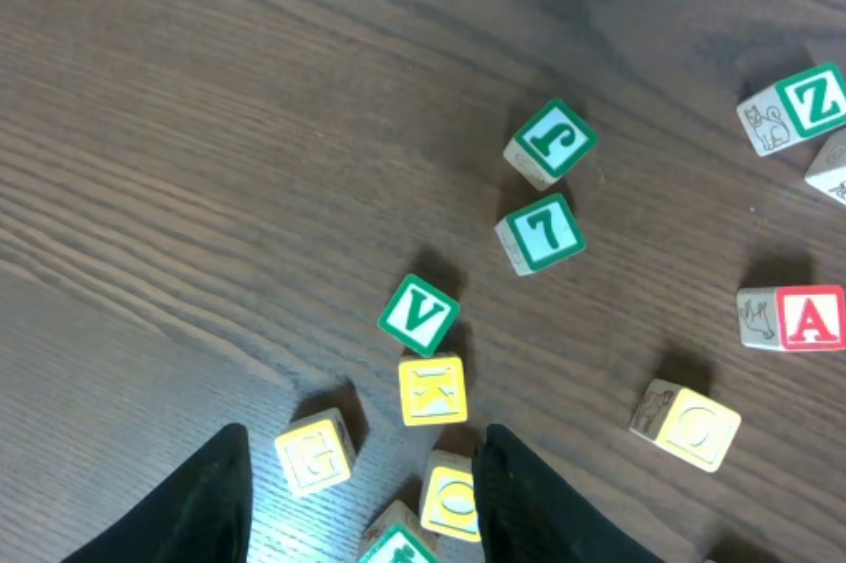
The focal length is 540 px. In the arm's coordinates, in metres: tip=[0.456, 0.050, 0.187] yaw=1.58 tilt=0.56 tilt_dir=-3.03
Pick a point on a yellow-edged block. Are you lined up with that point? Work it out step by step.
Yellow-edged block: pixel (429, 375)
Going straight down, the gripper lands at: (378, 366)
Offset right in the picture ≈ 0.025 m
Offset up in the picture ≈ -0.001 m
Picture right, in the arm's axes = (cos(yaw), sin(yaw)) = (cos(1.58), sin(1.58)) = (-0.009, 1.000)
Picture up, in the arm's axes = (-sin(yaw), cos(yaw)) = (-1.000, -0.009)
Move = offset right × picture right + offset up × picture up = 0.025 × (-0.009, 1.000) + (-0.001) × (-1.000, -0.009) = (0.001, 0.025) m
Target = tip + move = (0.456, 0.050) + (0.001, 0.025) = (0.457, 0.075) m
Distance to move = √(0.001² + 0.025²) = 0.025 m
Lined up (within 0.02 m)? 0.025 ≥ 0.02, so no
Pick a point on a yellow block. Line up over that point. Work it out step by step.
Yellow block: pixel (682, 421)
Going straight down, the gripper lands at: (378, 366)
Offset right in the picture ≈ 0.141 m
Offset up in the picture ≈ -0.020 m
Picture right, in the arm's axes = (cos(yaw), sin(yaw)) = (cos(1.58), sin(1.58)) = (-0.009, 1.000)
Picture up, in the arm's axes = (-sin(yaw), cos(yaw)) = (-1.000, -0.009)
Move = offset right × picture right + offset up × picture up = 0.141 × (-0.009, 1.000) + (-0.020) × (-1.000, -0.009) = (0.019, 0.141) m
Target = tip + move = (0.456, 0.050) + (0.019, 0.141) = (0.475, 0.191) m
Distance to move = √(0.019² + 0.141²) = 0.142 m
Lined up to begin with (within 0.02 m)? 0.142 ≥ 0.02, so no
